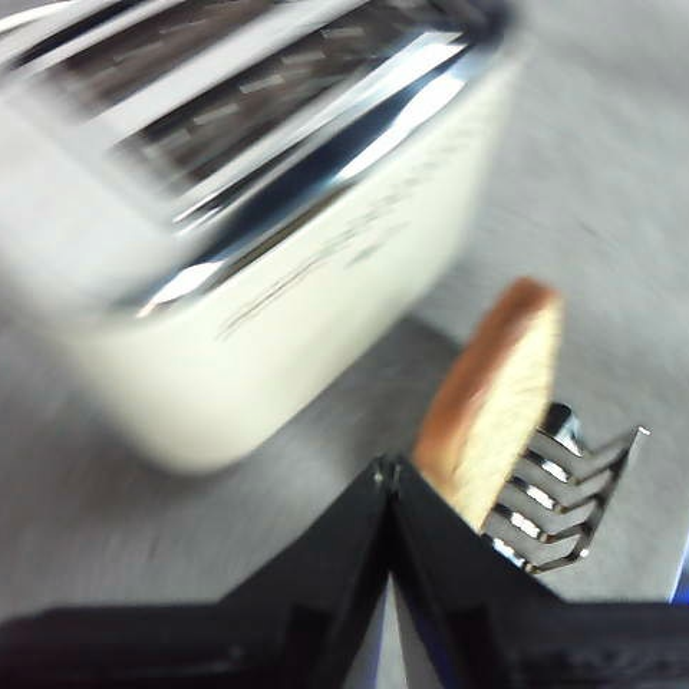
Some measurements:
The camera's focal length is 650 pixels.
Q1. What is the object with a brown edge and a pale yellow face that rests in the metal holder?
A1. It is a slice of bread.

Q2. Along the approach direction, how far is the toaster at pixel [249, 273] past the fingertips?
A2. about 0.126 metres

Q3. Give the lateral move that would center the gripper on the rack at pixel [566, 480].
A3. right: 0.103 metres

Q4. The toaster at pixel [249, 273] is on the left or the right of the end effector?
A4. left

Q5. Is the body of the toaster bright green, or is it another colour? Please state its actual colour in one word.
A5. Cream

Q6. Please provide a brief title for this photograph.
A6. Kitchen Items Before a Gripper

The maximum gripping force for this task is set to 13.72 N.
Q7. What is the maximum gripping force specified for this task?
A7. 13.72 N

